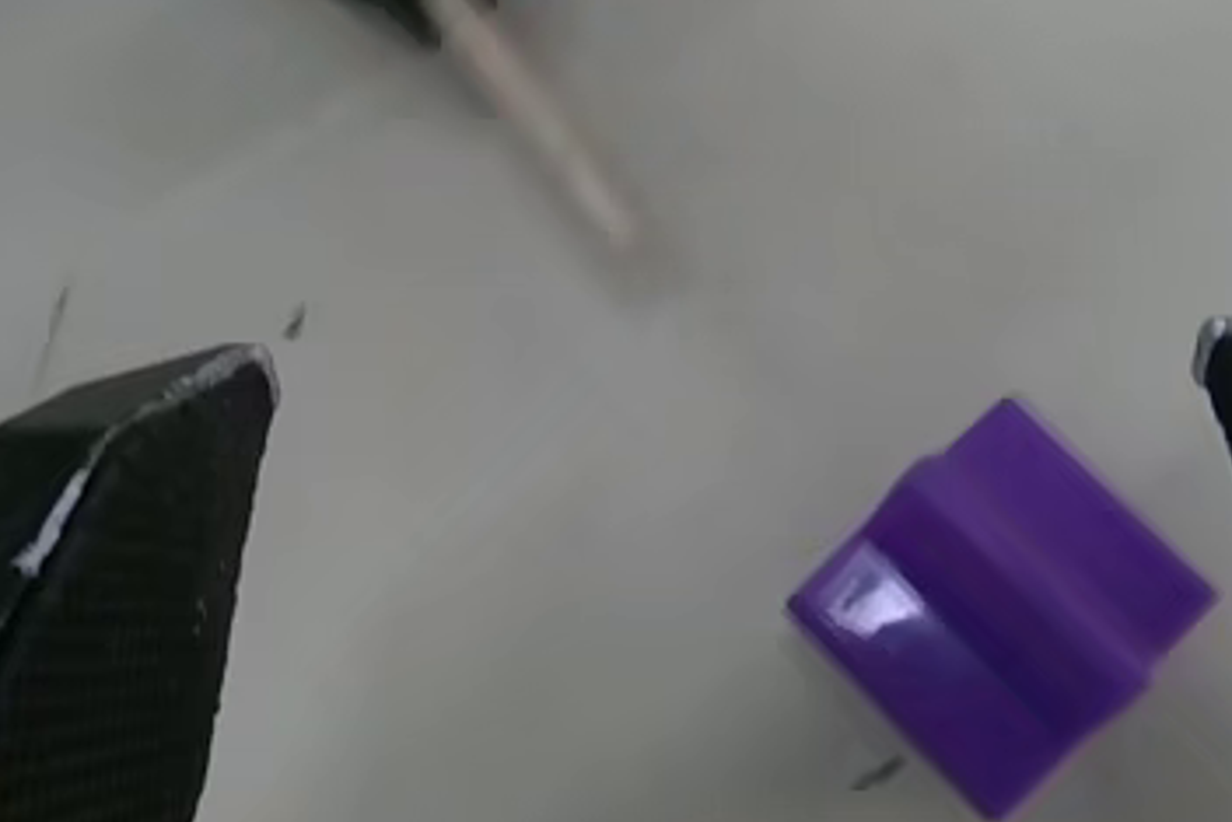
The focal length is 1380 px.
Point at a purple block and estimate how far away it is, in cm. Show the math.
Pixel: (1002, 603)
Edges: (892, 494), (1112, 714)
Size in pixels = √((1112 - 892)² + (714 - 494)²) = 311 px
True size ≈ 2.7 cm
Depth = focal length × true size / size in pixels = 1380 × 2.7 / 311 = 12.0 cm
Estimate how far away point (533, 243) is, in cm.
17.4
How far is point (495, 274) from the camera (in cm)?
17.2
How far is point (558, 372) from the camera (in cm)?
16.5
